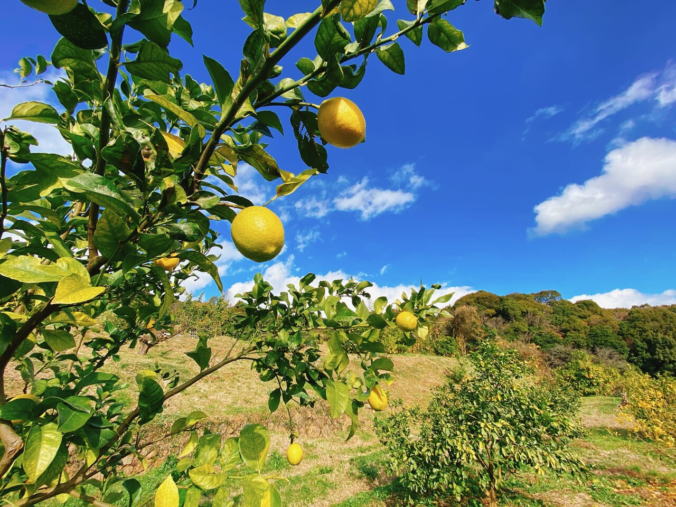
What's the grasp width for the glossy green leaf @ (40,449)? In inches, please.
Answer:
1.7 inches
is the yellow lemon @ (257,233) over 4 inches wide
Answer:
no
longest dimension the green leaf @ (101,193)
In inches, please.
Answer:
3.4 inches
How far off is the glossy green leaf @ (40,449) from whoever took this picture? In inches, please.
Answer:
20.1 inches
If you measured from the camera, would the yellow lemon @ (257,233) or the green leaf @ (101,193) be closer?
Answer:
the green leaf
